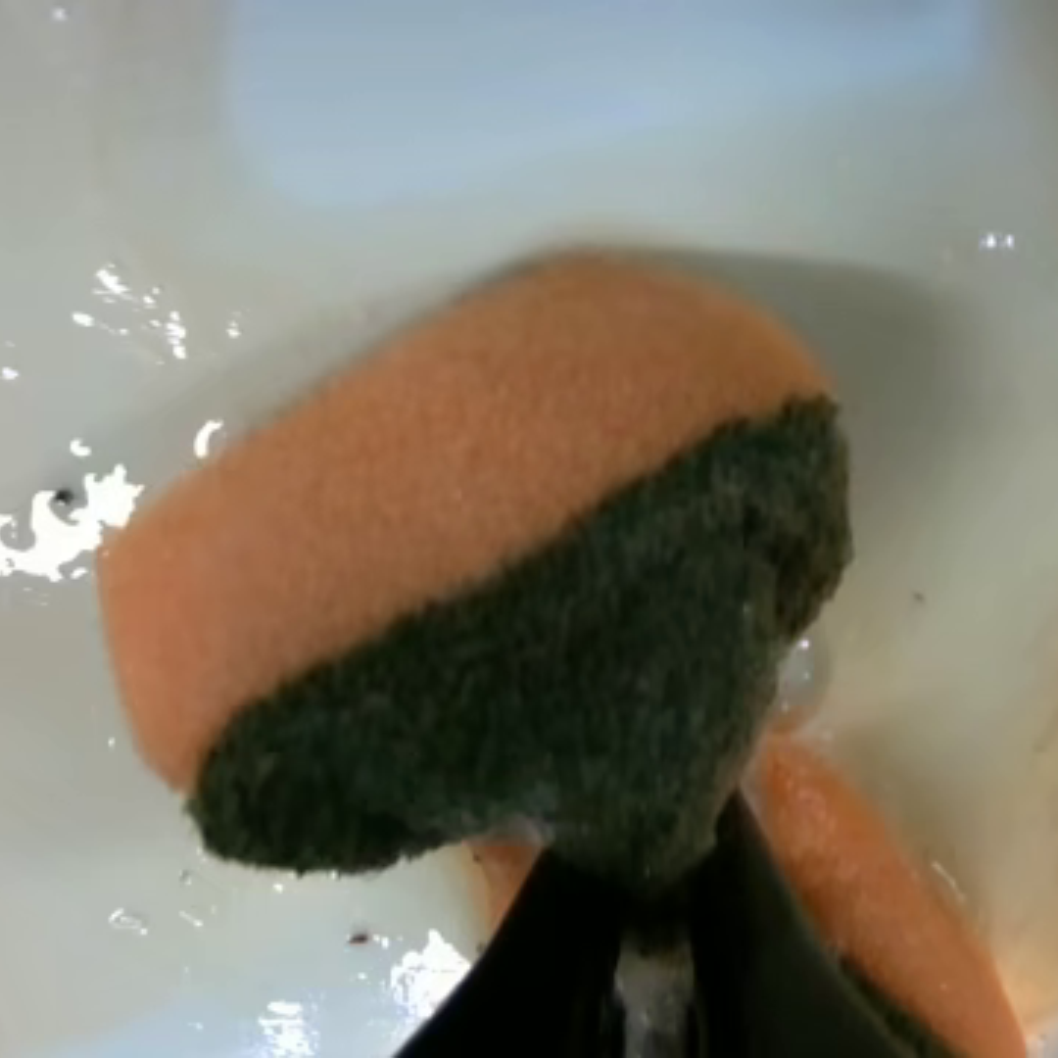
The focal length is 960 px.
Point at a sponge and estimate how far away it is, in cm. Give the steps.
Pixel: (456, 603)
Endpoints: (352, 370), (685, 869)
Span in pixels = √((685 - 352)² + (869 - 370)²) = 600 px
Actual span ≈ 5.7 cm
Distance from the camera = focal length · actual span / span in pixels = 960 · 5.7 / 600 = 9.1 cm
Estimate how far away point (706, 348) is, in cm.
9.2
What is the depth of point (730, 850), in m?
0.084
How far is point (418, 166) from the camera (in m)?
0.094
